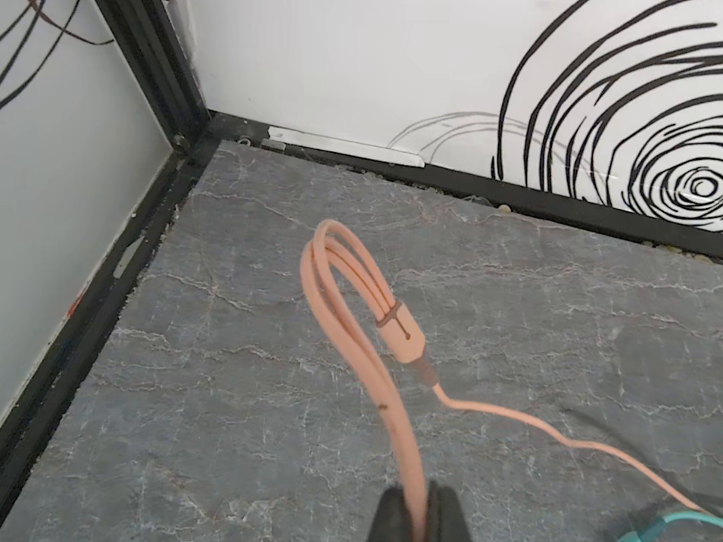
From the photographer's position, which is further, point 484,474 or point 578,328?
point 578,328

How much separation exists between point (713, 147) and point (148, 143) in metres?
0.448

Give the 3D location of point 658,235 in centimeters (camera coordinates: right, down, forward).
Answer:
(23.9, -2.7, 38.3)

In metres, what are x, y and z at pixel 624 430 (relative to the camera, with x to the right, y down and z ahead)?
(0.165, 0.092, 0.310)

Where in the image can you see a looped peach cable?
(389, 411)

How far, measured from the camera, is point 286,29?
382 millimetres

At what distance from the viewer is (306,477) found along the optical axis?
31.3cm

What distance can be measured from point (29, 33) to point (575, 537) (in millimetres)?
425

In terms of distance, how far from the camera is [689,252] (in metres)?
0.372

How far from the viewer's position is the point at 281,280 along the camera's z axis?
1.207 ft

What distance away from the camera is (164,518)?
309mm

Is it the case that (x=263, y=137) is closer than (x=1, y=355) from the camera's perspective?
No

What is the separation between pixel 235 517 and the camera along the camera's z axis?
30.6 cm

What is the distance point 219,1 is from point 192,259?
18.3 centimetres

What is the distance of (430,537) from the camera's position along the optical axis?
8.3 centimetres

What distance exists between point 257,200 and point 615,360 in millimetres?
279

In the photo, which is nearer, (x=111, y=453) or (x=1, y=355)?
(x=111, y=453)

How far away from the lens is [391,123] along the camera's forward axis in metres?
0.416
